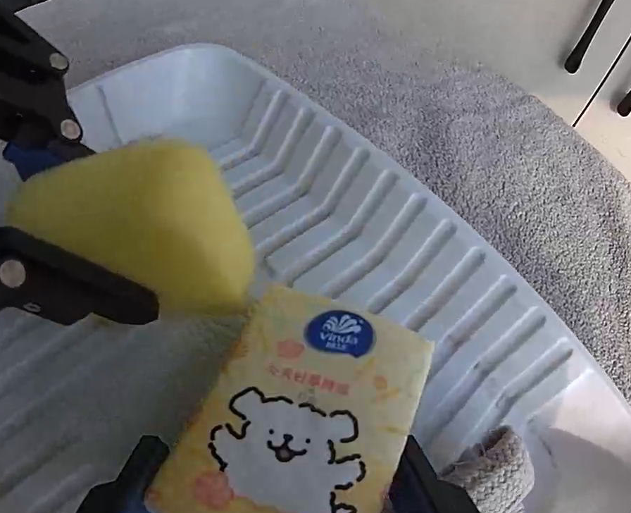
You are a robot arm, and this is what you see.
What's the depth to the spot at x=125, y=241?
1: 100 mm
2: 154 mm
1
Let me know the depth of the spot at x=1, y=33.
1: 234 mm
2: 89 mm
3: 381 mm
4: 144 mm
2
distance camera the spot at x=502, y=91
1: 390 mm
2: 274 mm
2
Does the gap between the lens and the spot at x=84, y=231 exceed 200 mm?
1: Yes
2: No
2
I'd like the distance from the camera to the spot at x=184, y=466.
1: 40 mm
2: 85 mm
2
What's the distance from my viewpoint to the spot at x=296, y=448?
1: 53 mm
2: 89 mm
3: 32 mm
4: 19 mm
2
